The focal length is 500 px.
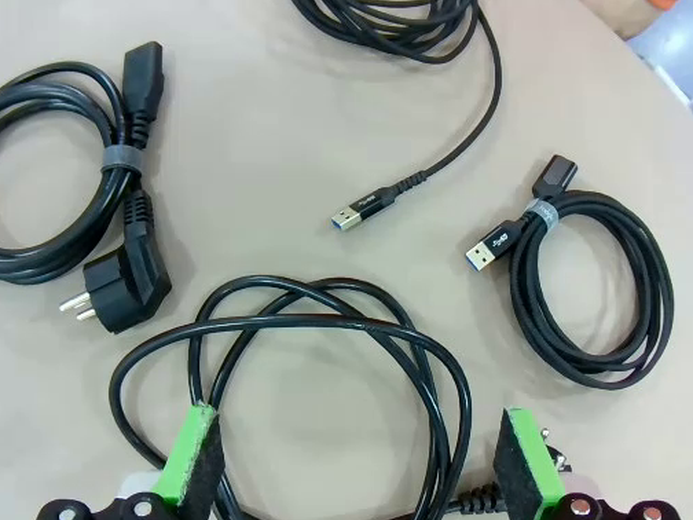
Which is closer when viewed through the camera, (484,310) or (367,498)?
(367,498)

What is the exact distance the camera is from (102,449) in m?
0.225

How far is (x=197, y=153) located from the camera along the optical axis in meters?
0.259

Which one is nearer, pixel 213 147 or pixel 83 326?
pixel 83 326

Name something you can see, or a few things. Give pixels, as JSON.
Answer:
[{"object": "loose black cable coil", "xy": [318, 318]}]

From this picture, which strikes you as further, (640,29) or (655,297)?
(640,29)

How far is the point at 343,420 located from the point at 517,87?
234 mm

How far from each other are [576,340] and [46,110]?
345mm

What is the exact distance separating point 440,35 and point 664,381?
275 millimetres

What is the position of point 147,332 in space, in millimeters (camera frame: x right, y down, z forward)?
(-101, 36, 240)

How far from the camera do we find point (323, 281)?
10.11 inches

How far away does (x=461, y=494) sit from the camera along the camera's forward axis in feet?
0.818

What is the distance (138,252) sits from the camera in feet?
0.723

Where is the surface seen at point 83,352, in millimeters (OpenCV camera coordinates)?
(-136, 47, 232)

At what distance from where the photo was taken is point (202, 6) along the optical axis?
0.903 ft

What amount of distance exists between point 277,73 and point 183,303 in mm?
140

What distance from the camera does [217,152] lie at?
26.2cm

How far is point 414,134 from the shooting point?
0.283 metres
